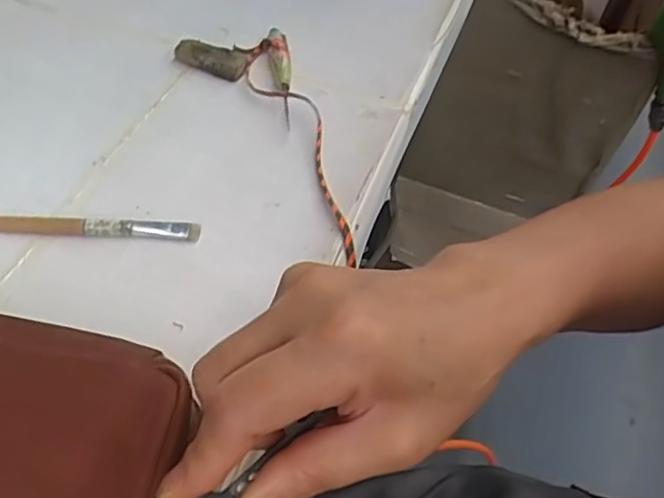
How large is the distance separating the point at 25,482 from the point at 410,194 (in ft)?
2.491

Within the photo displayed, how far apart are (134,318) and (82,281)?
3.8 cm

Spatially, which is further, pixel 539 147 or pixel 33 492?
pixel 539 147

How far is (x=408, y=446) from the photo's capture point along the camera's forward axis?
0.203m

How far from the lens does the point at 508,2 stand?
2.074 feet

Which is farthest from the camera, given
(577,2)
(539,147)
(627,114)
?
(539,147)

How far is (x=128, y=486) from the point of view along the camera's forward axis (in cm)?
20.0

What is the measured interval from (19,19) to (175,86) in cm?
14.0

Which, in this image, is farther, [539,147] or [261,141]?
[539,147]

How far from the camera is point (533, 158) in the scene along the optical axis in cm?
83.5

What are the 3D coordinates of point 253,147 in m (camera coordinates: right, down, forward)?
(-0.050, -0.064, 0.389)

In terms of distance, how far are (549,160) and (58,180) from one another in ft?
2.151

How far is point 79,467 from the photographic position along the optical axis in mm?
199

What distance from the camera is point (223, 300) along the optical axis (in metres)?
0.318

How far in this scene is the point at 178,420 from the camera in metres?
0.214

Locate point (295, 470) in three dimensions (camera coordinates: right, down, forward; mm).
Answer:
(-12, 72, 201)

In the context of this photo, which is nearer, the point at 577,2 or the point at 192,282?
the point at 192,282

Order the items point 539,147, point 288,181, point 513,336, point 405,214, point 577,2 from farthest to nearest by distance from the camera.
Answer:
point 405,214 > point 539,147 > point 577,2 > point 288,181 > point 513,336

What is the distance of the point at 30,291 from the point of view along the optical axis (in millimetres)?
308

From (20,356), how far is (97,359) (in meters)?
0.028

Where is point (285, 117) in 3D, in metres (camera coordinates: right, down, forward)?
(-0.030, -0.086, 0.403)

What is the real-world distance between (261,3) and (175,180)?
318mm

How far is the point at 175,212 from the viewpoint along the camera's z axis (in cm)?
35.0
